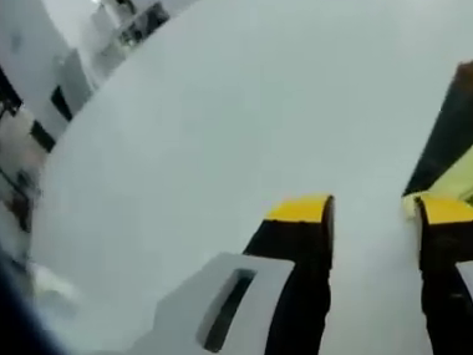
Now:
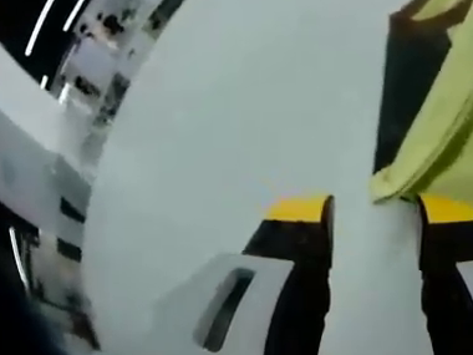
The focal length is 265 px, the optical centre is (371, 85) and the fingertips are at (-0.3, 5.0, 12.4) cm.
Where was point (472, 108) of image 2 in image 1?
out of view
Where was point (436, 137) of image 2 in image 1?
[469, 181]
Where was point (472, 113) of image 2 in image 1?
out of view
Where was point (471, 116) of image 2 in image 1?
out of view
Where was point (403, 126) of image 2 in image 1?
[444, 163]
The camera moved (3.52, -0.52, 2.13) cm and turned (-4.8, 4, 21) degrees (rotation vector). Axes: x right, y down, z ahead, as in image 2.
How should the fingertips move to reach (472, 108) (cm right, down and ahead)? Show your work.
Same point in image 1: out of view, so can't triangulate
Depth by eye ≈ 15.7 cm
Right of the camera ≈ 6.3 cm
Down from the camera ≈ 1.5 cm
Offset = (right, down, depth) − fingertips = (6.3, 1.5, 15.7) − (-0.3, 5.0, 12.4) = (6.6, -3.5, 3.3) cm
Would closing now pinch that exact spot? no
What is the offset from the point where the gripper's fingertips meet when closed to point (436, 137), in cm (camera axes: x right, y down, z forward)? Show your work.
Same point in image 1: (469, 181)
Lens distortion: too large to triangulate
Depth by eye ≈ 15.8 cm
Right of the camera ≈ 4.0 cm
Down from the camera ≈ 3.2 cm
Offset = (right, down, depth) − fingertips = (4.0, 3.2, 15.8) − (-0.3, 5.0, 12.4) = (4.3, -1.8, 3.4) cm
Would closing now pinch that exact spot? no
